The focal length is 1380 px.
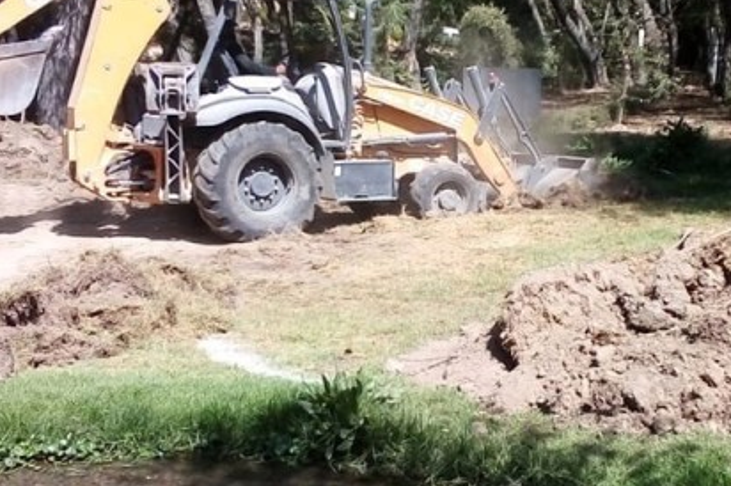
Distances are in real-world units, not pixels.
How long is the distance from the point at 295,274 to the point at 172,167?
1.99m

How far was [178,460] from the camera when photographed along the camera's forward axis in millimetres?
7348

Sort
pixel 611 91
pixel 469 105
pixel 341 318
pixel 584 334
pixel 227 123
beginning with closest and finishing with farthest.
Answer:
pixel 584 334 < pixel 341 318 < pixel 227 123 < pixel 469 105 < pixel 611 91

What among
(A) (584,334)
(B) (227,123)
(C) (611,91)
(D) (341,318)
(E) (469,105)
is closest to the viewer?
(A) (584,334)

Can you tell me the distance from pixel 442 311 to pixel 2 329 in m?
3.02

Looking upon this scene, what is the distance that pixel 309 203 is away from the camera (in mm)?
13456

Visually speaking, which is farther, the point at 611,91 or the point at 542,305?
the point at 611,91

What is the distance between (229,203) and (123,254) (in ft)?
5.04

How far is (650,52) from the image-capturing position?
29114 mm

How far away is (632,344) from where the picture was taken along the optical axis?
807cm

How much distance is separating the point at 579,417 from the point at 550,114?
45.8ft

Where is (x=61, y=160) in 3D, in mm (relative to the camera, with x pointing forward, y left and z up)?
(17913, 3815, 1045)

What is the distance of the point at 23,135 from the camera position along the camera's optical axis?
18910 mm

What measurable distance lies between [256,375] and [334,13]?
560 cm

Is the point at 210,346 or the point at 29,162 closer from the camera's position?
the point at 210,346

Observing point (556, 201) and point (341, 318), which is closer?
point (341, 318)

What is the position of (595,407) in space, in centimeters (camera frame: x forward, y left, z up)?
(756, -127, -91)

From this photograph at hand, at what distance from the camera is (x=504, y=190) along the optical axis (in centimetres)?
1473

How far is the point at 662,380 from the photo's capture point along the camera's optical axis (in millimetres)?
7584

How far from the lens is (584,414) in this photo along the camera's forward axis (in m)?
7.58

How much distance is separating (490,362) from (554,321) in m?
0.48

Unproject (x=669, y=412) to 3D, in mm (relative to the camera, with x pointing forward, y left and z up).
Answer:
(7367, -1648, -921)

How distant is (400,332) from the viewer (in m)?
9.57
